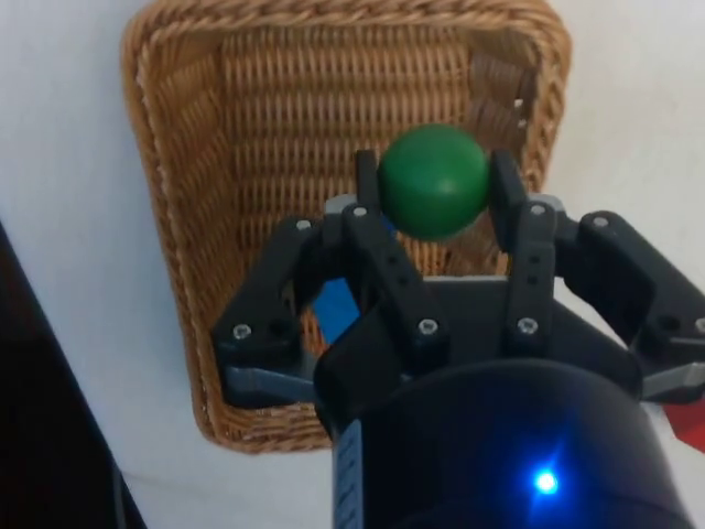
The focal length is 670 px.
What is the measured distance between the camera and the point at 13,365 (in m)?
1.527

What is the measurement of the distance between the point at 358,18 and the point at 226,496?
0.458 m

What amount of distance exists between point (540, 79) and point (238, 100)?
0.152m

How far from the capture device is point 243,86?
343 millimetres

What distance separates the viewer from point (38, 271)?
0.439m

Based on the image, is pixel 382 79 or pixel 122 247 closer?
pixel 382 79

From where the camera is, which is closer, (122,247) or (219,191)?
(219,191)

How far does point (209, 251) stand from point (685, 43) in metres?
0.271

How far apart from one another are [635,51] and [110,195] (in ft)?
0.991

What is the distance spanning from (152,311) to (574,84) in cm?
30.2

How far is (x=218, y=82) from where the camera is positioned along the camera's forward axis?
34.2 cm

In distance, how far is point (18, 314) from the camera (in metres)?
1.521

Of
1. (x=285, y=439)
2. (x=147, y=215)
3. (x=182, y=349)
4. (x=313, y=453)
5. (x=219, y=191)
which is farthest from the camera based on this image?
(x=313, y=453)

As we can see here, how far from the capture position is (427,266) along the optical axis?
1.354 ft

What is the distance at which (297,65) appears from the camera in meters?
0.338

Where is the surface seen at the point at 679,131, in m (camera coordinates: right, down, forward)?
(0.180, -0.080, 0.374)

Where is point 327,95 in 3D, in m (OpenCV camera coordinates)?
(-0.014, -0.093, 0.346)

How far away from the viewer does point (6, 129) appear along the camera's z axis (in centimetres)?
37.6

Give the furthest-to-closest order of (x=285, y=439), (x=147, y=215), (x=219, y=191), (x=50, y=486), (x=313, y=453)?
1. (x=50, y=486)
2. (x=313, y=453)
3. (x=285, y=439)
4. (x=147, y=215)
5. (x=219, y=191)

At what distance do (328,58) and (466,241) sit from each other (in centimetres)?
12.7

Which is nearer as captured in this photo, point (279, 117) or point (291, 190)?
point (279, 117)

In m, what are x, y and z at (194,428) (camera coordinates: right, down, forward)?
(-0.128, 0.122, 0.538)

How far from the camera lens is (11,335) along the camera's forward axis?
5.129 ft
